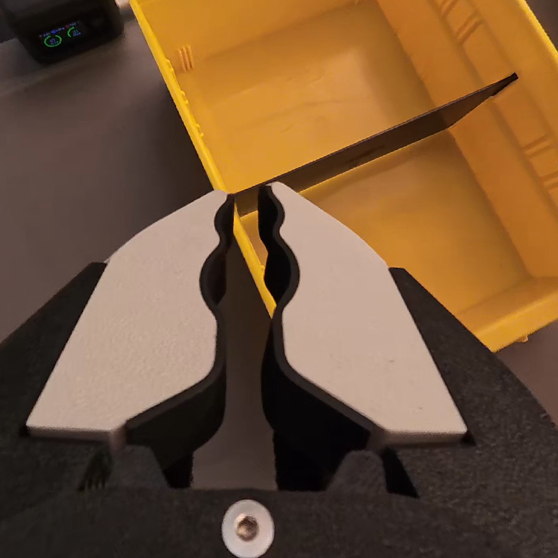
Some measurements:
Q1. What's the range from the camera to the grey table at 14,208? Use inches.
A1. 12.2

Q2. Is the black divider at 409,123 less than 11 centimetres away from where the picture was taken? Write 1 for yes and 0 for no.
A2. 0

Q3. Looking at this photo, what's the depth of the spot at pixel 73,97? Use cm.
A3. 31.7

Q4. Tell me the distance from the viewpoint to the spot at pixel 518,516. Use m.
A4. 0.061

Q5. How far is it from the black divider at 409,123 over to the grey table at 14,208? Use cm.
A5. 28.6

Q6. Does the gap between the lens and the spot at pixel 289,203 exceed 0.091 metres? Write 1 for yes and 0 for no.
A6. 1

